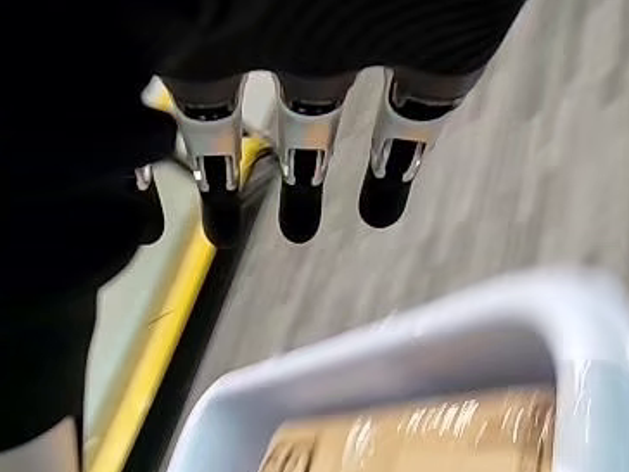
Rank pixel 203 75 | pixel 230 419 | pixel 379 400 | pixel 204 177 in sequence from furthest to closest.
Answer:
pixel 230 419 → pixel 379 400 → pixel 204 177 → pixel 203 75

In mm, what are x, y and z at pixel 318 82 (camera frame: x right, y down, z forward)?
(1, -34, 133)

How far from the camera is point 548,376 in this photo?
214 mm

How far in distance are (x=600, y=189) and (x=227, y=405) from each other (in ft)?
2.081

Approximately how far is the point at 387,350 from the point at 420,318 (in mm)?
26

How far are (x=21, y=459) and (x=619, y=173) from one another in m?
0.857

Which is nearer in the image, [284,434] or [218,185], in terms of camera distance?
[218,185]

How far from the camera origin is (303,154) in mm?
163

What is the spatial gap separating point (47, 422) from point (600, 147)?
2.970 feet

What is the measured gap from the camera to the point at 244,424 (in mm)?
384

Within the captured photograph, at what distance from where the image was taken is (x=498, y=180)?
3.139 ft

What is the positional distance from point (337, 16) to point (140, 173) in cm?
3.4

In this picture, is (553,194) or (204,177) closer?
(204,177)

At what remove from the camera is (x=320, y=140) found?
159 millimetres

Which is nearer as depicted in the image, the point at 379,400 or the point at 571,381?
the point at 571,381

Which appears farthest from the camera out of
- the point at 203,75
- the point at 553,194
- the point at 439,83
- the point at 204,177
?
the point at 553,194

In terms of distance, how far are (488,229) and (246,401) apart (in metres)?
0.632

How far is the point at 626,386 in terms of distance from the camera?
0.161m

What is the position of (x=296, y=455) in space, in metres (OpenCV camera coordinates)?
(-0.010, 0.130, 0.308)

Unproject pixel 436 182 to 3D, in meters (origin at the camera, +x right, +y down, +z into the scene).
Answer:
(0.225, -0.095, 1.085)

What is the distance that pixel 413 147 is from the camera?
0.495 feet

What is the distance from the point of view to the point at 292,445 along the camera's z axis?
31.7cm

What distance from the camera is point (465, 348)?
0.765ft
